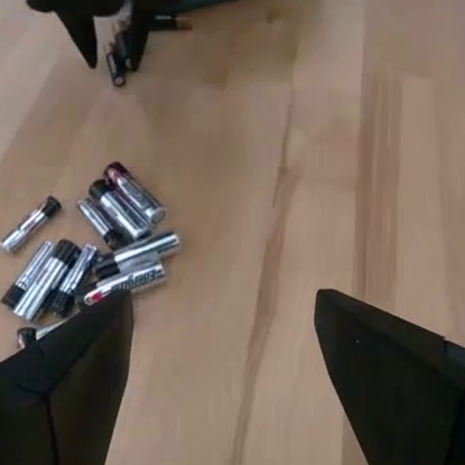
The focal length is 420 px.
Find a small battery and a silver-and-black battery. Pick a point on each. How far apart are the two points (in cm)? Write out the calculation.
Small battery: pixel (44, 212), depth ≈ 26.0 cm
Silver-and-black battery: pixel (134, 225), depth ≈ 24.4 cm
Difference in the image plane ≈ 5.8 cm
Depth difference = 26.0 − 24.4 = 1.6 cm
Total distance = √(difference in the image plane² + depth difference²) = √(5.8² + 1.6²) = 6.0 cm
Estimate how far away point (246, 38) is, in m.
0.34
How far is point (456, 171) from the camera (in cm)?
25.5
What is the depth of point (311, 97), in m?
0.30
